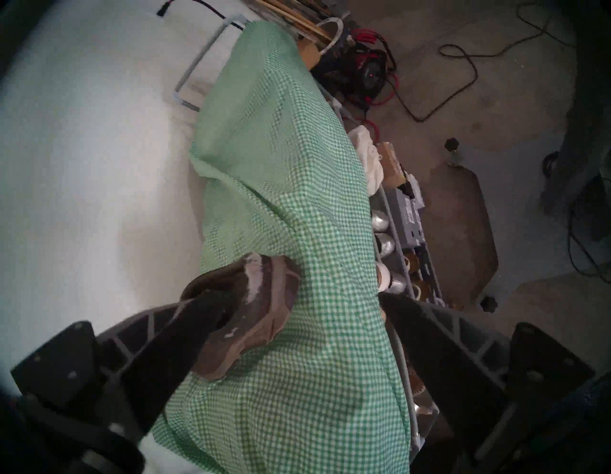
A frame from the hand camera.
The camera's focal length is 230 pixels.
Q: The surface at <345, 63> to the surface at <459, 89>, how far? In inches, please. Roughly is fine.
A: Somewhere around 25 in.
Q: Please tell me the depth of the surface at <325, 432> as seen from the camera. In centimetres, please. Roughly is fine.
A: 19 cm.
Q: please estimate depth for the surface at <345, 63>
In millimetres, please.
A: Somewhere near 1214 mm.
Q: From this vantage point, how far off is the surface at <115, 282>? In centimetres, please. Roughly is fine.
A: 37 cm.
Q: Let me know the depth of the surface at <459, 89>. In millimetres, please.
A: 1030 mm.
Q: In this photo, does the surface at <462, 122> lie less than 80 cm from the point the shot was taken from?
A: No
